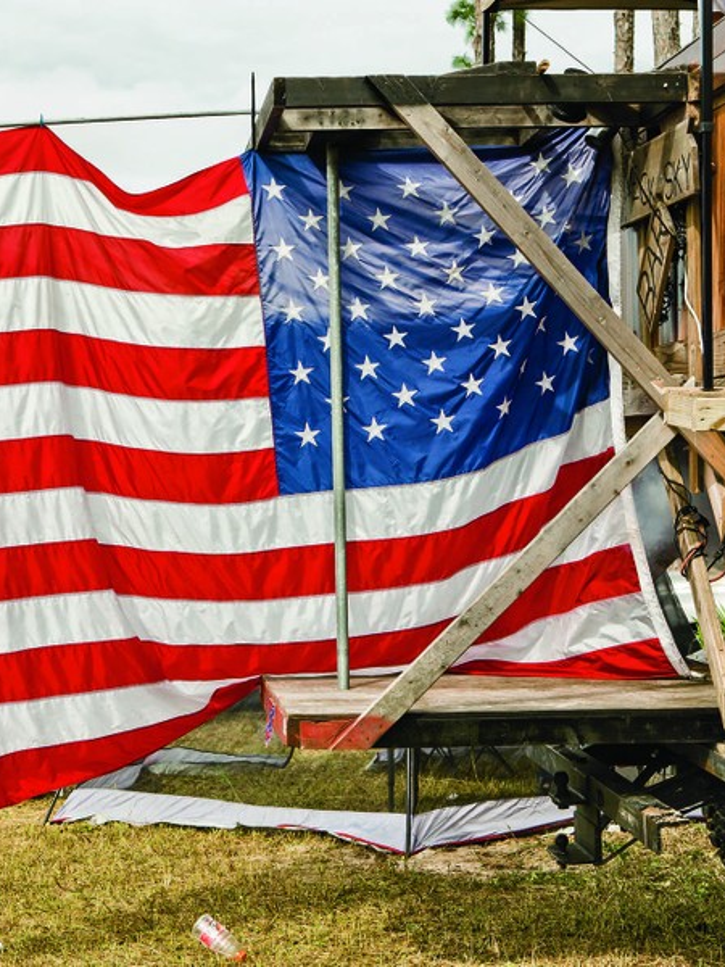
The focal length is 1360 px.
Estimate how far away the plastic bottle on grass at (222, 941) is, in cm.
594.1
